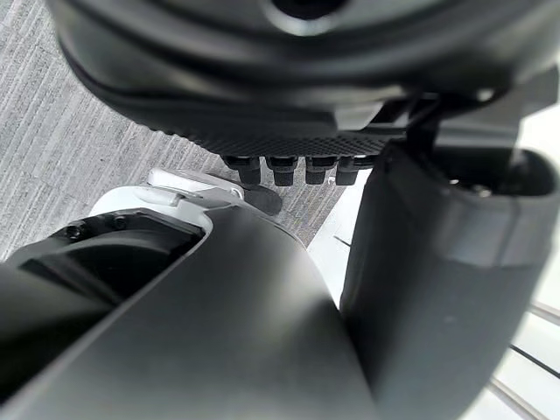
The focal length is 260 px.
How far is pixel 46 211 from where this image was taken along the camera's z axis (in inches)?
21.70

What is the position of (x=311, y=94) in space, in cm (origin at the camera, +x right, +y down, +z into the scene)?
(0.4, -2.5, 5.0)

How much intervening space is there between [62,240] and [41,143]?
1.943ft

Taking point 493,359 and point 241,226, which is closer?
point 493,359

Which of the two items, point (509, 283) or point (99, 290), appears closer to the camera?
point (509, 283)

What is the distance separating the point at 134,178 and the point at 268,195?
0.296m

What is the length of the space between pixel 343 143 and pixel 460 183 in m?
0.033

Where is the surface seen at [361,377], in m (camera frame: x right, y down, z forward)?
(0.019, 0.042, 0.071)

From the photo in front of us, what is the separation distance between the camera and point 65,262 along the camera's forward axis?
0.291ft

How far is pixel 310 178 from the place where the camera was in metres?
0.161

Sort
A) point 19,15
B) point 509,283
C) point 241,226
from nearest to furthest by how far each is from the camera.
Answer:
point 509,283 → point 241,226 → point 19,15

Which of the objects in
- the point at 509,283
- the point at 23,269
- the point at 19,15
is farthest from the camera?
the point at 19,15

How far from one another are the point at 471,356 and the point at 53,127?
2.385ft

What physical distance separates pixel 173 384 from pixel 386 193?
6.0 centimetres

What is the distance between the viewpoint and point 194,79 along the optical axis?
5.0 centimetres

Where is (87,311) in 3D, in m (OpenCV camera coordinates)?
(-0.055, 0.024, 0.070)

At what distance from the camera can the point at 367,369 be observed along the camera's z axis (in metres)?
0.072

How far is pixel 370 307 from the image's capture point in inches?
2.77

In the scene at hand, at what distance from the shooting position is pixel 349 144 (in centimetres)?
7.5

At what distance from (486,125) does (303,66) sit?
0.036m

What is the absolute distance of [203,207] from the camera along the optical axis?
0.172 metres

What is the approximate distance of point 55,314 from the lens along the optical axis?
0.213 feet

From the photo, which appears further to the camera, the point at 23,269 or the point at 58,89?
the point at 58,89
